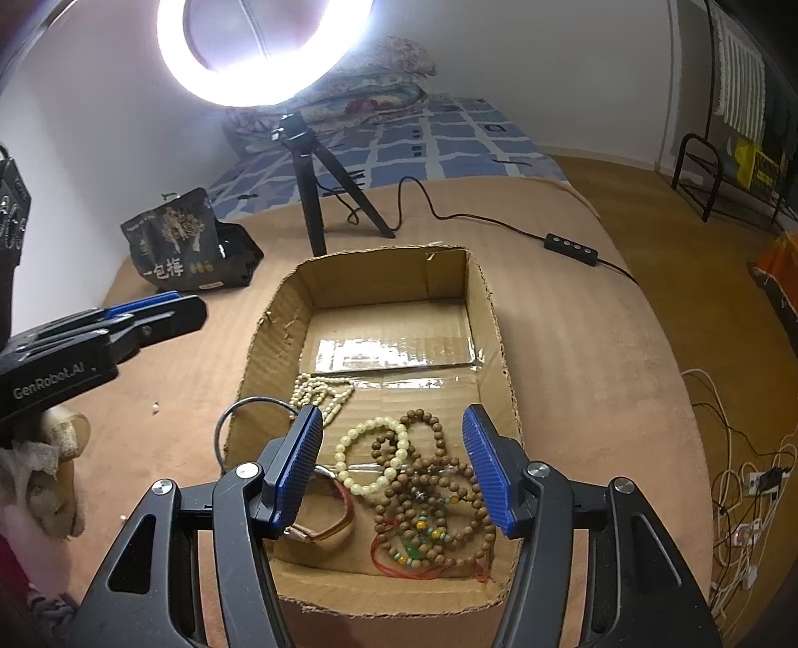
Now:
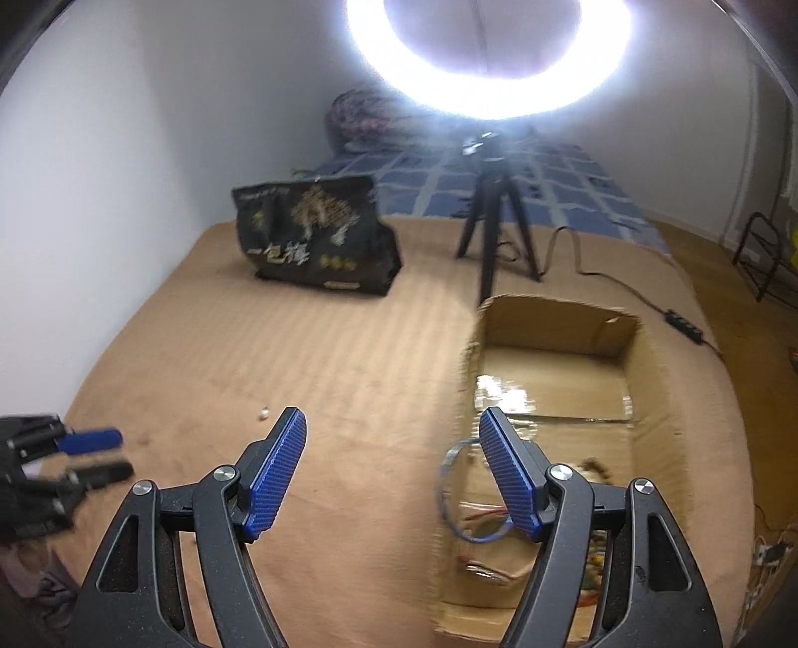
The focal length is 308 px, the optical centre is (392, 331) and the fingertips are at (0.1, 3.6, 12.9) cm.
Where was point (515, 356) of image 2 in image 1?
[343, 315]
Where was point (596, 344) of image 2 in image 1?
[430, 287]
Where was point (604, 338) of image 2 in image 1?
[434, 278]
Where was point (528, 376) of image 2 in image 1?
[354, 333]
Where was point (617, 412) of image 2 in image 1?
[460, 356]
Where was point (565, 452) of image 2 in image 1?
[389, 407]
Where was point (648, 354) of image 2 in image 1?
[476, 286]
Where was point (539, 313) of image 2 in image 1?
[352, 268]
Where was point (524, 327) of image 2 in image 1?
[343, 285]
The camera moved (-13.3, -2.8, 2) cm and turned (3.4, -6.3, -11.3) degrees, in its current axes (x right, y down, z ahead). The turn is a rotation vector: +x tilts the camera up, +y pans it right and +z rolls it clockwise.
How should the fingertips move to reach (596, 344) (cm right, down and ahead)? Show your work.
In image 1: (430, 287)
Lens distortion: too large to triangulate
Depth by eye ≈ 25.8 cm
Right of the camera ≈ 20.4 cm
Down from the camera ≈ 1.3 cm
Offset = (right, down, depth) - fingertips = (20.4, 1.3, 25.8) - (0.1, 3.6, 12.9) = (20.3, -2.3, 12.9) cm
Would the fingertips close on that exact spot? no
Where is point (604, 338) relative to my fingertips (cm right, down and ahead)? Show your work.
In image 1: (434, 278)
Lens distortion: too large to triangulate
Depth by eye ≈ 25.0 cm
Right of the camera ≈ 20.8 cm
Down from the camera ≈ 0.6 cm
Offset = (right, down, depth) - fingertips = (20.8, 0.6, 25.0) - (0.1, 3.6, 12.9) = (20.7, -3.0, 12.1) cm
Would the fingertips close on that exact spot? no
